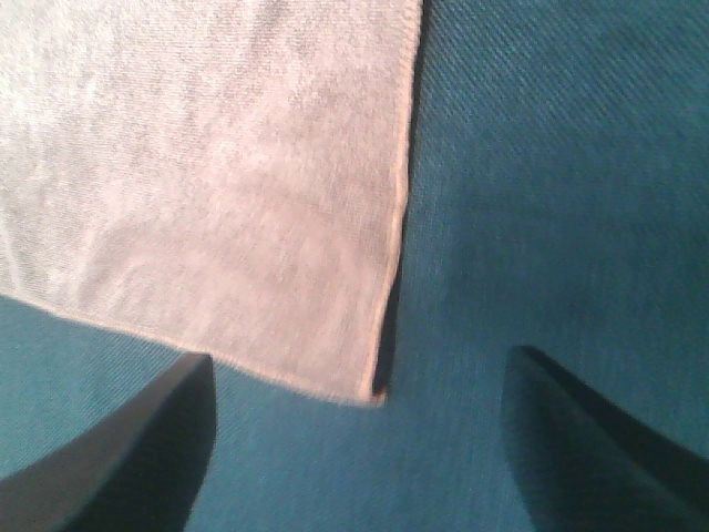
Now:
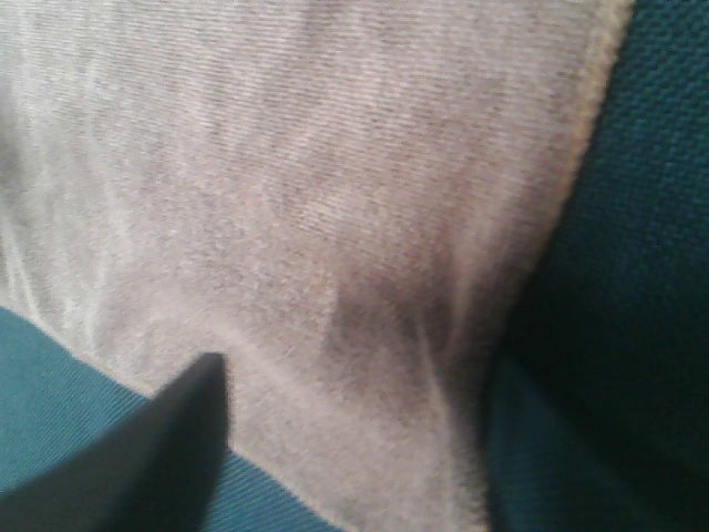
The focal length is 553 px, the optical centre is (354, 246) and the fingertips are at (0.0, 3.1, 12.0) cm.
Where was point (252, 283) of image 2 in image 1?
[215, 215]
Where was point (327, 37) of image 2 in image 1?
[265, 52]
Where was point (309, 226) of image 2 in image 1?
[253, 170]
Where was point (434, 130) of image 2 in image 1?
[331, 100]
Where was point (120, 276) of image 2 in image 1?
[107, 233]
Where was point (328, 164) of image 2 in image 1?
[267, 129]
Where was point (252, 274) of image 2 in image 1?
[215, 209]
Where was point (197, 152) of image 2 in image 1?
[175, 134]
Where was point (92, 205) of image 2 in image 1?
[84, 186]
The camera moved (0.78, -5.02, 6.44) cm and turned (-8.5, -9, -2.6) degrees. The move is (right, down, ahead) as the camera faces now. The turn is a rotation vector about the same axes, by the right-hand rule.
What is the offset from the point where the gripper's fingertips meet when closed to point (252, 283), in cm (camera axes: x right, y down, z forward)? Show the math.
Match in image 1: (215, 215)
Lens distortion: small
With the camera's turn undone = (215, 215) rotated by (8.5, 9, 2.6) degrees = (306, 129)
Disparity in y = 129 - 283 = -154 px
Pixels from centre = 129 - 246 = -117 px
Depth = (focal length * move down - pixels from centre * move ahead) / disparity = (553 * (-5.02) - (-117) * 6.44) / (-154) = (-2776.06 - (-753.48)) / (-154) = -2022.58 / (-154) = 13.1 cm
Right of the camera = (x - centre x) * depth / focal length = (252 - 354) * 13.1 / 553 = -2.4 cm
Down from the camera = (y - centre y) * depth / focal length = (283 - 246) * 13.1 / 553 = 0.9 cm
From the fingertips = (right, down, depth) - fingertips = (-2.4, 0.9, 13.1) - (0.0, 3.1, 12.0) = (-2.4, -2.2, 1.1) cm
Would the fingertips close on that exact spot? no
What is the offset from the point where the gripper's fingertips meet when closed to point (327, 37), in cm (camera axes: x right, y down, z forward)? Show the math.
Match in image 1: (265, 52)
Lens distortion: small
With the camera's turn undone = (265, 52) rotated by (8.5, 9, 2.6) degrees = (361, -45)
Disparity in y = -45 - 37 = -82 px
Pixels from centre = -45 - 246 = -291 px
Depth = (focal length * move down - pixels from centre * move ahead) / disparity = (553 * (-5.02) - (-291) * 6.44) / (-82) = (-2776.06 - (-1874.04)) / (-82) = -902.02 / (-82) = 11.0 cm
Right of the camera = (x - centre x) * depth / focal length = (327 - 354) * 11.0 / 553 = -0.5 cm
Down from the camera = (y - centre y) * depth / focal length = (37 - 246) * 11.0 / 553 = -4.2 cm
From the fingertips = (right, down, depth) - fingertips = (-0.5, -4.2, 11.0) - (0.0, 3.1, 12.0) = (-0.5, -7.3, -1.0) cm
Would the fingertips close on that exact spot? no
